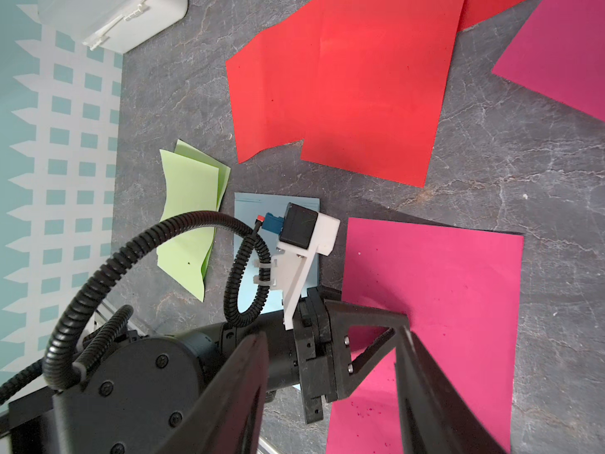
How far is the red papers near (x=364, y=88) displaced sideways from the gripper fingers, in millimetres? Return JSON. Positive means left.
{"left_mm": -39}
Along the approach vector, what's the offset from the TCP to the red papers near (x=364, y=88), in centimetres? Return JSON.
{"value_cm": 25.4}
